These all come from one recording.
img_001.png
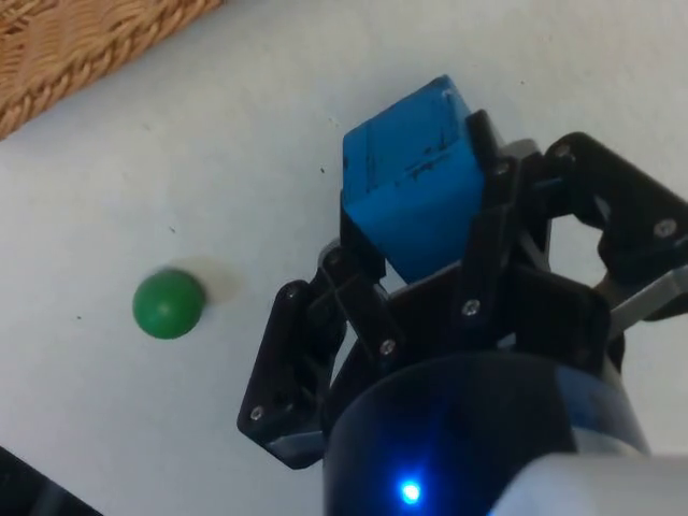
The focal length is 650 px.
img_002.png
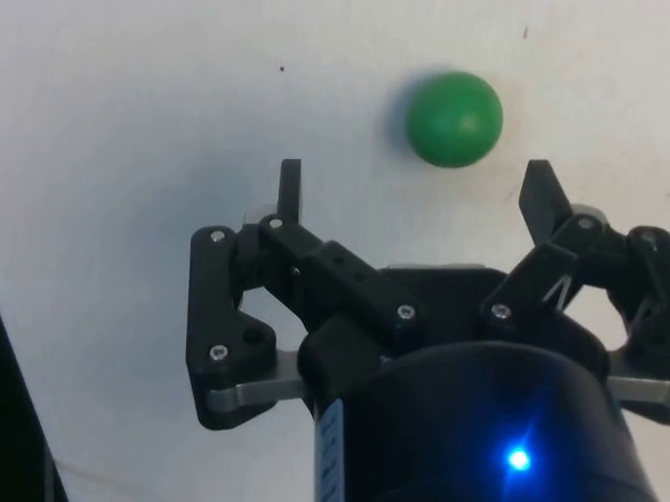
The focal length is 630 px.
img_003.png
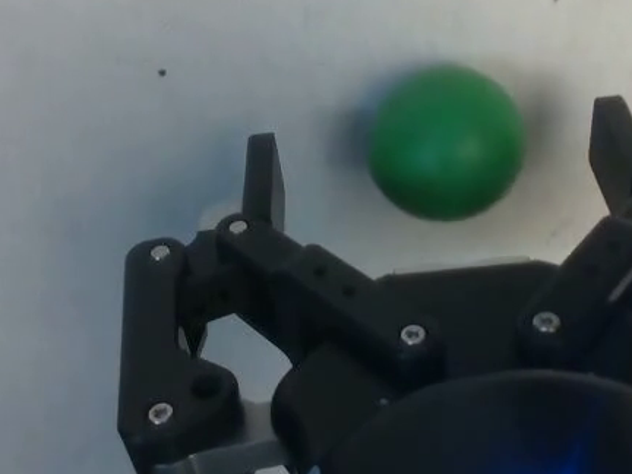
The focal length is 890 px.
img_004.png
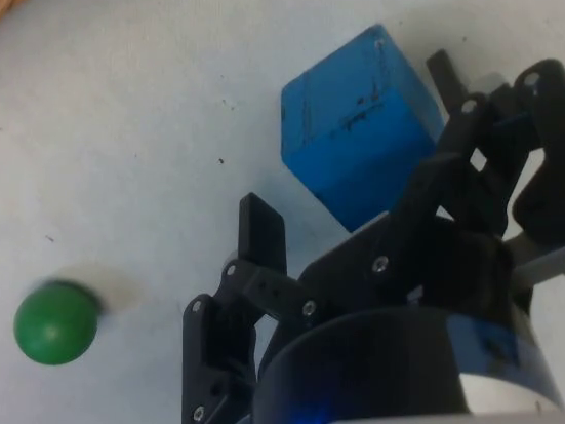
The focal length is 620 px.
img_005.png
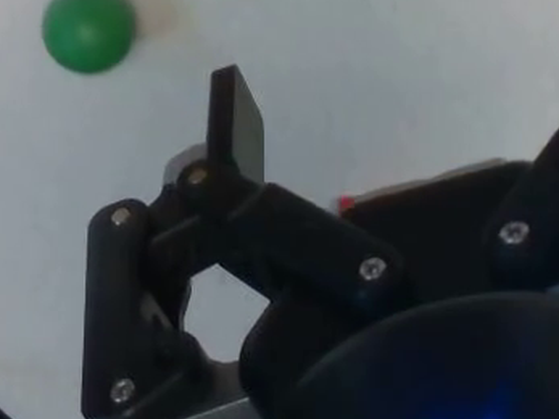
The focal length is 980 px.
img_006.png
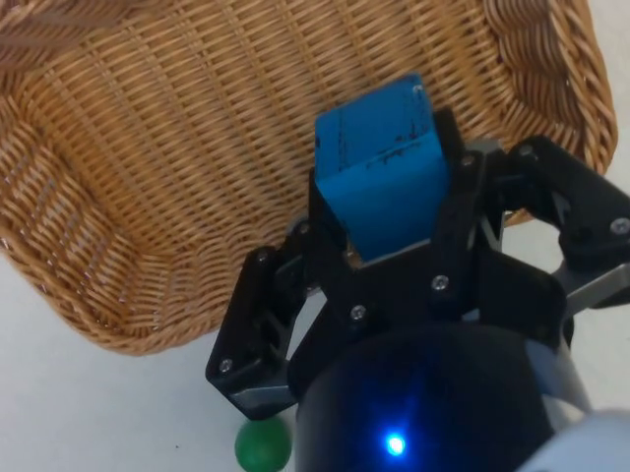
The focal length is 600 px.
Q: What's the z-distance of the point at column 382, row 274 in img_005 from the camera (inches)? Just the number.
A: 5.4
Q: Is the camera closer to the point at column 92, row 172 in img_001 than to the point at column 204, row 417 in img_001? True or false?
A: true
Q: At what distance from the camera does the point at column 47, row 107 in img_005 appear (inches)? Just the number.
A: 21.0
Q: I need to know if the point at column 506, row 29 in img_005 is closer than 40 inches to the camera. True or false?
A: true
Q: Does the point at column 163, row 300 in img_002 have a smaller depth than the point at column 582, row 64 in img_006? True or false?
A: false
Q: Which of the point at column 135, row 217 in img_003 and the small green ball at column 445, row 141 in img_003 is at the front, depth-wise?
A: small green ball at column 445, row 141 in img_003
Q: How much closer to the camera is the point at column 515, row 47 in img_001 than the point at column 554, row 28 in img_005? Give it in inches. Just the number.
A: 5.9
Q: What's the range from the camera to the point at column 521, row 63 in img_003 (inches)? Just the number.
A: 10.3
